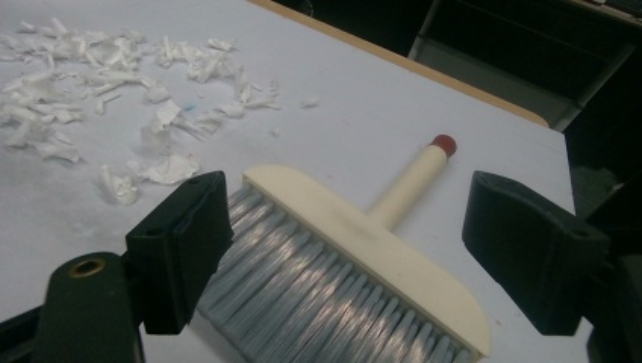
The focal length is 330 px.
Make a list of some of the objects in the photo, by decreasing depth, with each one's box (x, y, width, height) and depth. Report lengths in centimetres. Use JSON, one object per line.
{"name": "white paper scrap", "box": [207, 38, 28, 13], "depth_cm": 36.4}
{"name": "white paper scrap", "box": [300, 97, 19, 12], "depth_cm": 32.2}
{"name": "white paper scrap", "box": [245, 97, 35, 13], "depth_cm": 30.5}
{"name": "white paper scrap", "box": [18, 21, 18, 12], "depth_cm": 30.0}
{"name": "white paper scrap", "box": [215, 103, 30, 15], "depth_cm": 28.5}
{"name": "white paper scrap", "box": [145, 83, 26, 21], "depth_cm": 27.7}
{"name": "white paper scrap", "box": [195, 113, 29, 20], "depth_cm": 26.5}
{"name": "white paper scrap", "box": [156, 100, 26, 30], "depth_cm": 25.9}
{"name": "white paper scrap", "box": [53, 109, 29, 15], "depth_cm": 23.1}
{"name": "white paper scrap", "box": [3, 104, 36, 19], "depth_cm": 22.3}
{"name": "white paper scrap", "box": [127, 154, 73, 31], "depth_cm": 22.1}
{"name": "white paper scrap", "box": [6, 123, 41, 24], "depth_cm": 21.4}
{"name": "white paper scrap", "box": [29, 142, 51, 21], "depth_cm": 20.7}
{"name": "white paper scrap", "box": [100, 165, 38, 41], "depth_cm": 19.9}

